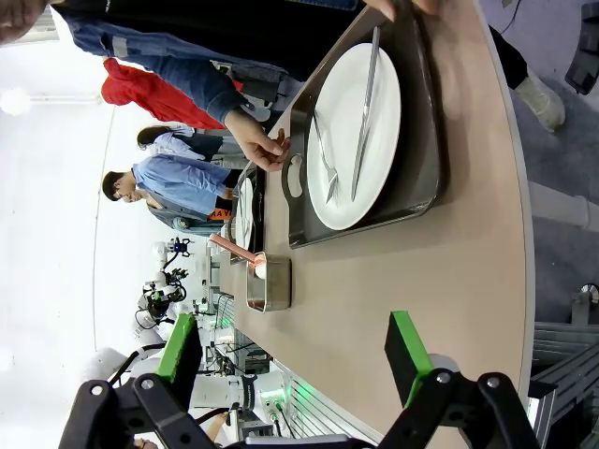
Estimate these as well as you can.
From where this photo was taken, how far away is point <36, 166>? In m, please.
3.66 metres
From where this photo was taken, how far away is point <527, 220>? In m, please.
0.22 metres
From where this photo was taken, how far away is point <99, 237>? In m, please.
4.23 metres
From where this photo was taken, how far away is point <118, 338>? In m, please.
4.26 metres
From where this photo was taken, how far away is point <544, 69>? In m, please.
0.97 metres
From where this photo was taken, how far away is point <93, 180>? In m, please.
4.19 metres
